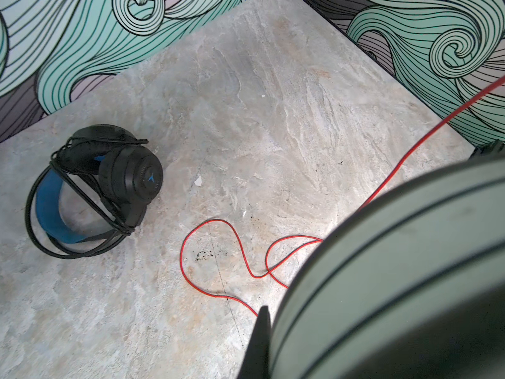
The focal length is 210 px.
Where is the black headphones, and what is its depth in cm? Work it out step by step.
Position in the image: (104, 153)
Edge pixels: (55, 257), (129, 131)
Apparent span = √((129 - 55)² + (257 - 131)²) = 146 px
Physical span ≈ 24.4 cm
Depth = focal length × physical span / apparent span = 210 × 24.4 / 146 = 35.1 cm
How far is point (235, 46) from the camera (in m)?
0.549
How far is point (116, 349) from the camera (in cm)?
34.2
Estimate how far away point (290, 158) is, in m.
0.475
